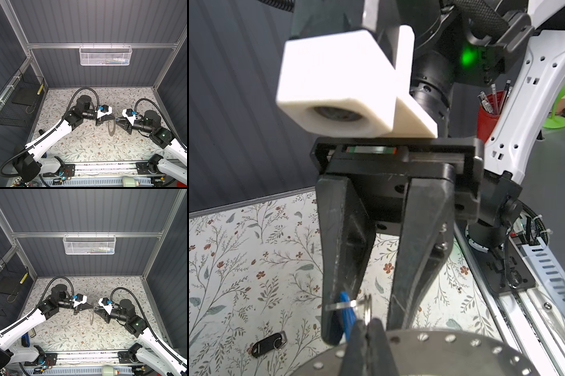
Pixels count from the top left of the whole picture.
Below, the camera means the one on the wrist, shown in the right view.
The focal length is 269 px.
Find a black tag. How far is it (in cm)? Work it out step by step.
Position in the image: (268, 345)
Edge pixels: (249, 352), (286, 337)
Size in pixels = sqrt((286 - 249)^2 + (352 - 337)^2) = 40 px
Real size: about 6.1 cm
Distance from the camera = focal length * real size / size in pixels = 269 * 6.1 / 40 = 41.0 cm
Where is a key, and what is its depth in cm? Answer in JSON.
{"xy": [338, 307], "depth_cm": 13.0}
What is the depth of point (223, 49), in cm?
54.2
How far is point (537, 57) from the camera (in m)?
0.366
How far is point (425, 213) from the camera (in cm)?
13.0
